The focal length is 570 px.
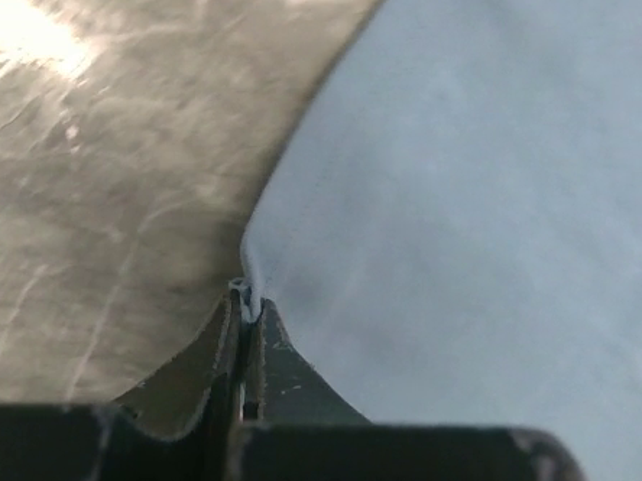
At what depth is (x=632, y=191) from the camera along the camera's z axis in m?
0.259

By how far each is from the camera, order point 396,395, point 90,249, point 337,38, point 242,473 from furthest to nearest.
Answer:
point 396,395, point 337,38, point 90,249, point 242,473

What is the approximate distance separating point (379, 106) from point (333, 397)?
12.7 cm

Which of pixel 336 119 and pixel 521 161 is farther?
pixel 521 161

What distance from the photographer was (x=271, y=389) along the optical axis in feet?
0.283

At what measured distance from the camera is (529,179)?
0.749ft

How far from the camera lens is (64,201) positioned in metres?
0.149

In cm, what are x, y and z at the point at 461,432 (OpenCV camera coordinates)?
(0.8, 1.1, 3.4)

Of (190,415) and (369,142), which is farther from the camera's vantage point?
(369,142)

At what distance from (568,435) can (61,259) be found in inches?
9.48

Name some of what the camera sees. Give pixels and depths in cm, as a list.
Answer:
- shirt [508,182]: 22.3 cm

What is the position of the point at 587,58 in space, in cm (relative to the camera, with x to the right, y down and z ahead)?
(10.4, -7.1, 23.0)

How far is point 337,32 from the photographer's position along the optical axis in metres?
0.177

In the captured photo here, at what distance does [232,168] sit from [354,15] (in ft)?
0.205

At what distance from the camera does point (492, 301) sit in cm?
23.3

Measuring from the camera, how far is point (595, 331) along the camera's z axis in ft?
0.874

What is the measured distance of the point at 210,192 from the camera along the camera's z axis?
16.8cm

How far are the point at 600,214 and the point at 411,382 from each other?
4.40 inches
